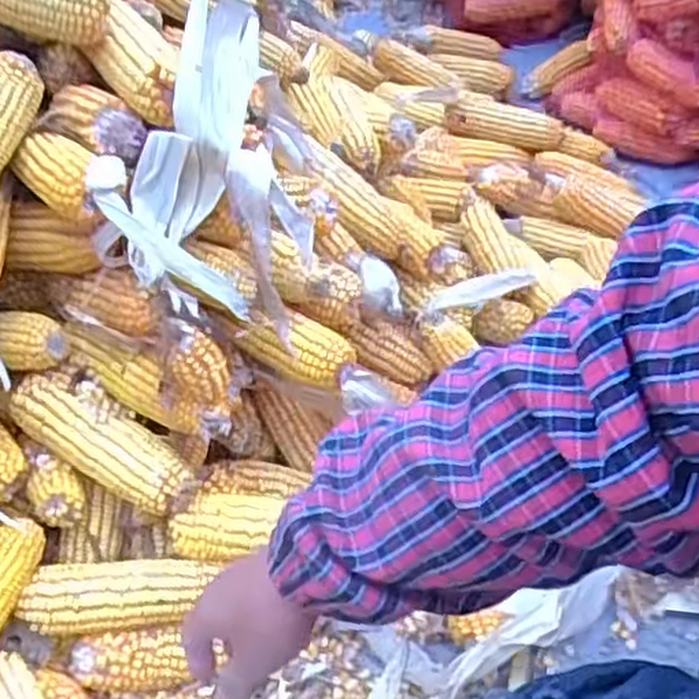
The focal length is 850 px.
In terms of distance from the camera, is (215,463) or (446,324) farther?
(446,324)

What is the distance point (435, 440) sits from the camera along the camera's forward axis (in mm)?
382

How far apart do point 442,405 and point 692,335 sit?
0.136 metres

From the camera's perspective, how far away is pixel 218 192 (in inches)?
23.57

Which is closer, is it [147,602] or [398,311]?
[147,602]

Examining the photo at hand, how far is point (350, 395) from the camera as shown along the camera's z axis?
671 mm

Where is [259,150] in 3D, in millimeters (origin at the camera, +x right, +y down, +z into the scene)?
(-64, -143, 600)

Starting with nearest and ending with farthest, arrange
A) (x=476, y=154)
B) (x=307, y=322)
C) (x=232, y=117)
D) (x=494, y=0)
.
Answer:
(x=232, y=117) → (x=307, y=322) → (x=476, y=154) → (x=494, y=0)

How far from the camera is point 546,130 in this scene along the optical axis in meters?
1.041

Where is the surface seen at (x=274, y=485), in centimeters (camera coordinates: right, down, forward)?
(-6.5, 11.8, 72.9)

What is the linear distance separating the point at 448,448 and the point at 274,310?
29.6 cm

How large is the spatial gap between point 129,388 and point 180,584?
0.151 meters

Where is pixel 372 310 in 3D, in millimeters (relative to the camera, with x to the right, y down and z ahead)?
(21, -37, 797)

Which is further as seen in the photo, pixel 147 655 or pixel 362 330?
pixel 362 330

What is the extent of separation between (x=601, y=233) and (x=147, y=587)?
0.620 meters

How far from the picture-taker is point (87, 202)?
558mm

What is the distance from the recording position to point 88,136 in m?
0.592

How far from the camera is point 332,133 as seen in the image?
83.6cm

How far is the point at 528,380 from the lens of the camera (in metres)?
0.347

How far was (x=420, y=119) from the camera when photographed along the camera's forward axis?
1.045 metres

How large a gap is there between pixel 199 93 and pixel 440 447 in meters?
0.328

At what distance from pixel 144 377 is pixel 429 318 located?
29.3 cm

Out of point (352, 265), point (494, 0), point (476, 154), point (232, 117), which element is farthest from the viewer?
point (494, 0)
